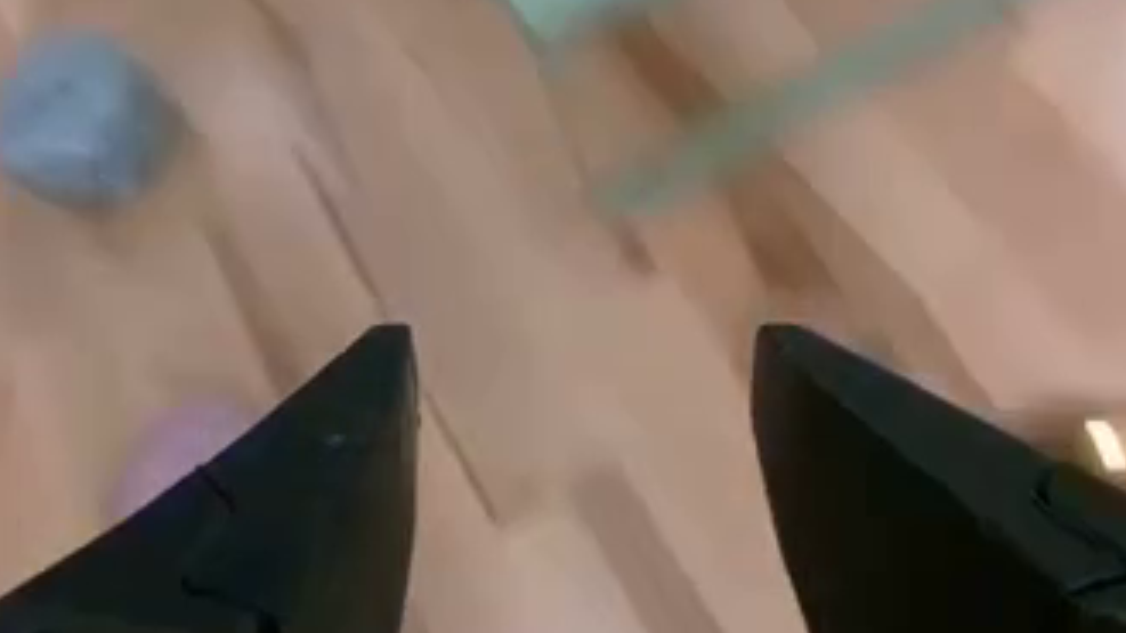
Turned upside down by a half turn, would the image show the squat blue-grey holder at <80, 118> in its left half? no
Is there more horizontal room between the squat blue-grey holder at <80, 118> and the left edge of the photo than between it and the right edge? no
